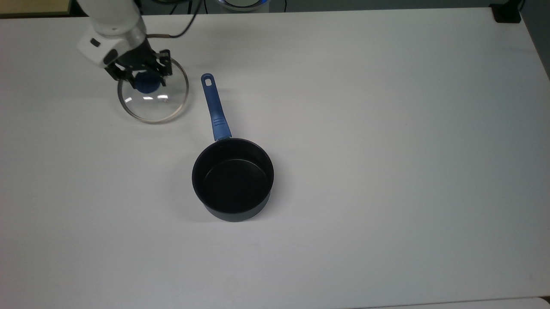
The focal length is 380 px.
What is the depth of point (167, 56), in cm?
81.6
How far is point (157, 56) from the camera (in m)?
0.813
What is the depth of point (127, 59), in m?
0.756
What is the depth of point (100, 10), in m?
0.622
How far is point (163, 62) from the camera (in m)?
0.823
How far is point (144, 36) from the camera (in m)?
0.731
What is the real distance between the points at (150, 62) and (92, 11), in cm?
19.7
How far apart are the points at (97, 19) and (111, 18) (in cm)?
2.3
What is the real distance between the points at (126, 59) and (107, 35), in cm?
8.2
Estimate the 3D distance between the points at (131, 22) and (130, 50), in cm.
7.3
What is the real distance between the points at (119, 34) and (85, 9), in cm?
6.7
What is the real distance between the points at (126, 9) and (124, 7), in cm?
0.7
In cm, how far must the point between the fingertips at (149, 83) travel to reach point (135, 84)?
3.2
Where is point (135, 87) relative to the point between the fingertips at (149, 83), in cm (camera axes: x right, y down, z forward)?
-2.8, 1.2, -1.4
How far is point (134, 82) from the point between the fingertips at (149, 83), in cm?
3.4
